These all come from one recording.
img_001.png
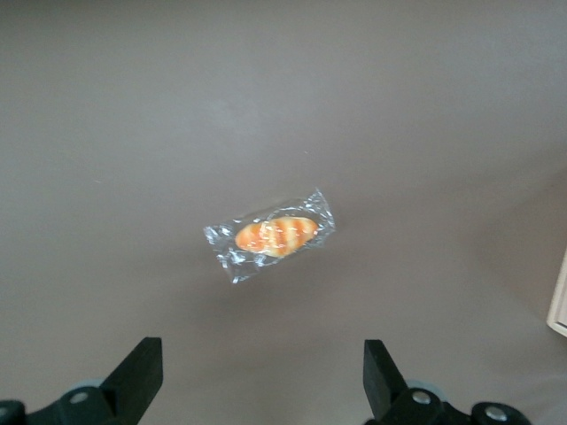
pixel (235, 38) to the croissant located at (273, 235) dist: 31.2 centimeters
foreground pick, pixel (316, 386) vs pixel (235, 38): Pixel (235, 38)
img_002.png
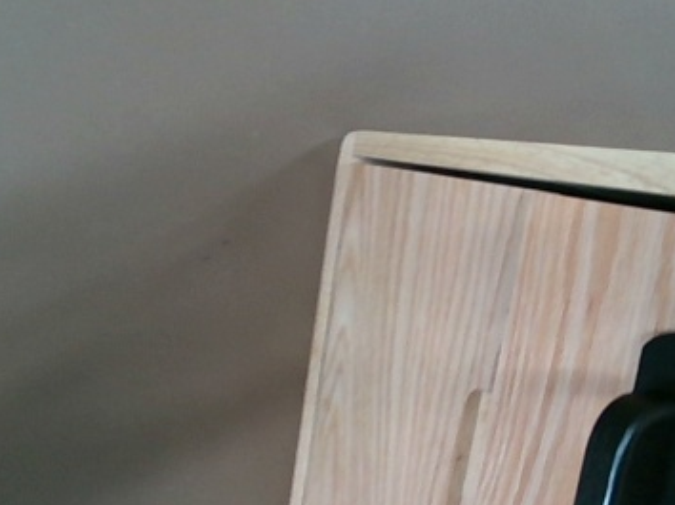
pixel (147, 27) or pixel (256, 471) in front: Pixel (147, 27)
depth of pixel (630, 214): 26.6 centimeters
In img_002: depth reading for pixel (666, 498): 23.6 centimeters
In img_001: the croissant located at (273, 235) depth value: 55.2 centimeters
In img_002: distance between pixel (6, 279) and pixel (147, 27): 14.2 centimeters
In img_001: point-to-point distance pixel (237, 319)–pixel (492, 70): 60.6 centimeters
